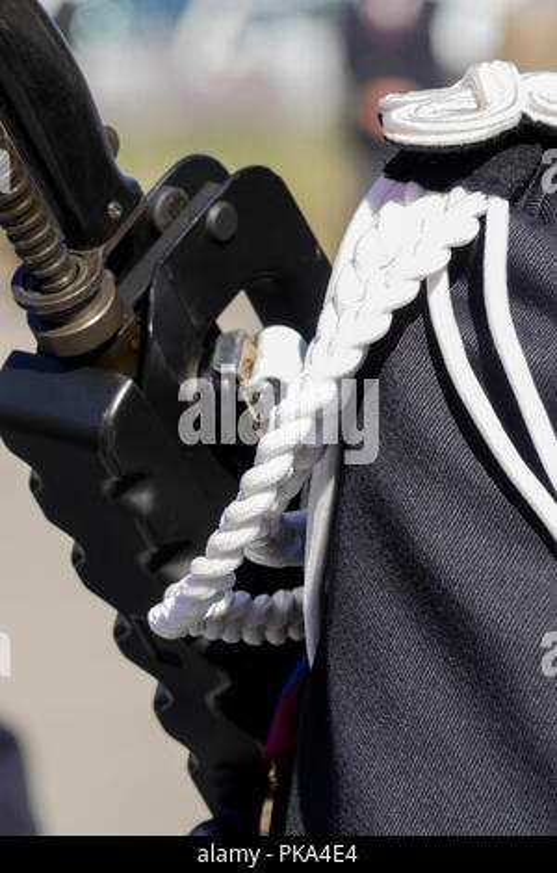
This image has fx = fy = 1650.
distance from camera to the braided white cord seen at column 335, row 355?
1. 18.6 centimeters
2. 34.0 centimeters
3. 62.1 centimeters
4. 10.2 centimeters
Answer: 3.
